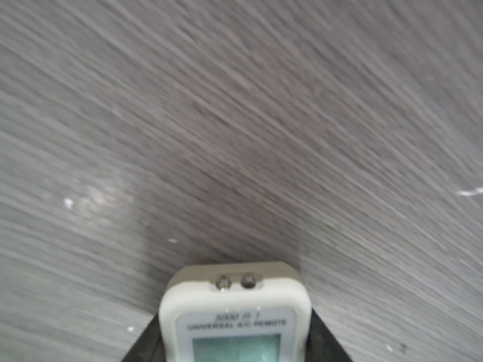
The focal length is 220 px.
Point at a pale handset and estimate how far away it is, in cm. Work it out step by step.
Position in the image: (236, 311)
Endpoints: (160, 329), (308, 329)
Span in pixels = 308 − 160 = 148 px
Real span ≈ 4.8 cm
Depth = focal length × real span / span in pixels = 220 × 4.8 / 148 = 7.1 cm
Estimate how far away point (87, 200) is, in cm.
7.7
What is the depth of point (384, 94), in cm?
7.5
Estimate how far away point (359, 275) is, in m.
0.10
